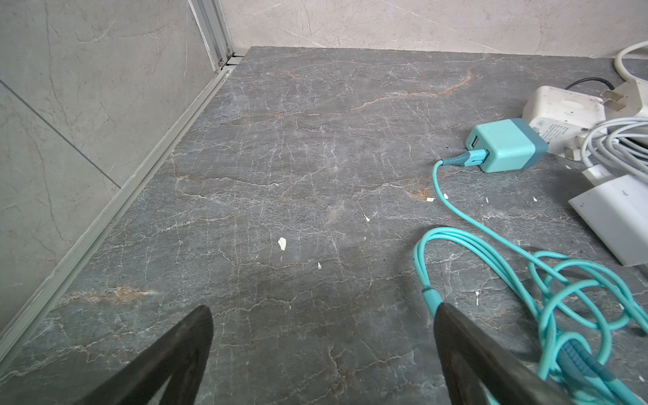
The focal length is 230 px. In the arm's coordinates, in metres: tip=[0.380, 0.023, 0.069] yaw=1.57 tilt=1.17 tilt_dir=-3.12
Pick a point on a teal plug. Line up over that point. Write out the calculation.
Teal plug: pixel (514, 146)
Going straight down, the gripper lands at: (328, 345)
Gap right in the picture ≈ 0.161 m
Gap up in the picture ≈ 0.130 m
Picture right, in the arm's axes = (cos(yaw), sin(yaw)) = (cos(1.57), sin(1.57)) = (0.001, 1.000)
Picture up, in the arm's axes = (-sin(yaw), cos(yaw)) = (-1.000, 0.001)
Move = gap right × picture right + gap up × picture up = 0.161 × (0.001, 1.000) + 0.130 × (-1.000, 0.001) = (-0.130, 0.161) m
New position = tip + move = (0.380, 0.023) + (-0.130, 0.161) = (0.250, 0.184) m
Distance to move = √((-0.130)² + 0.161²) = 0.207 m
Already lined up (within 0.02 m)? 0.207 ≥ 0.02, so no
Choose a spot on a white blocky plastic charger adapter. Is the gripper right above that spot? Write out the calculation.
White blocky plastic charger adapter: pixel (561, 113)
Going straight down, the gripper lands at: (328, 345)
Gap right in the picture ≈ 0.219 m
Gap up in the picture ≈ 0.165 m
Picture right, in the arm's axes = (cos(yaw), sin(yaw)) = (cos(1.57), sin(1.57)) = (0.001, 1.000)
Picture up, in the arm's axes = (-sin(yaw), cos(yaw)) = (-1.000, 0.001)
Move = gap right × picture right + gap up × picture up = 0.219 × (0.001, 1.000) + 0.165 × (-1.000, 0.001) = (-0.165, 0.219) m
New position = tip + move = (0.380, 0.023) + (-0.165, 0.219) = (0.215, 0.242) m
Distance to move = √((-0.165)² + 0.219²) = 0.274 m
Lined up (within 0.02 m)? 0.274 ≥ 0.02, so no
